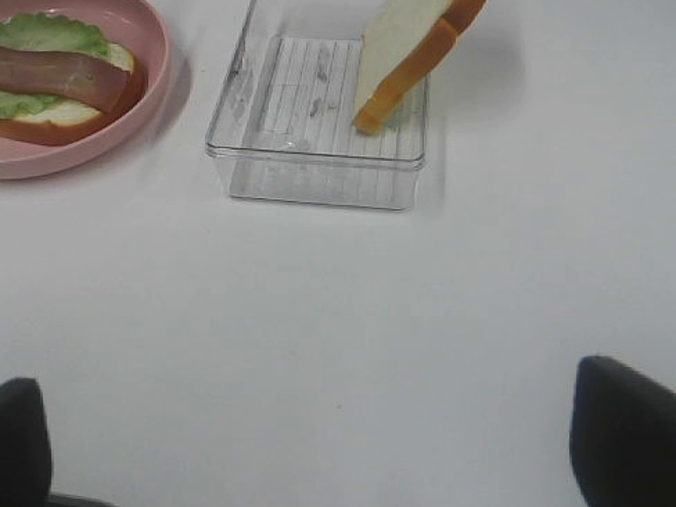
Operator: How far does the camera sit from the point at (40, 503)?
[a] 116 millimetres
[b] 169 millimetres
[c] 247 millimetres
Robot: a
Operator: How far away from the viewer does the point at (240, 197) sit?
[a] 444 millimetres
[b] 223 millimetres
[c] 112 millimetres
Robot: a
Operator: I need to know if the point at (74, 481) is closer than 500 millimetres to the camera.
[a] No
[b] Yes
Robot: b
